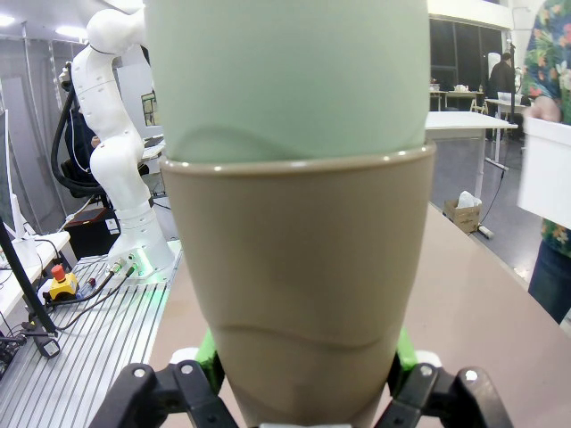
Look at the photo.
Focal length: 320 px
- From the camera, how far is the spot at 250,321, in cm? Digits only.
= 8.1
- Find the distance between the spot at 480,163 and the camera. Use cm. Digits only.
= 209.9
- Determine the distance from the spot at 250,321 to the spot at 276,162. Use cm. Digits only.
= 4.3
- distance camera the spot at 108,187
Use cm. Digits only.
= 71.2
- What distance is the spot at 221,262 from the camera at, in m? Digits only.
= 0.074
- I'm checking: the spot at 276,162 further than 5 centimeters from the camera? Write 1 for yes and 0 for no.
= 1
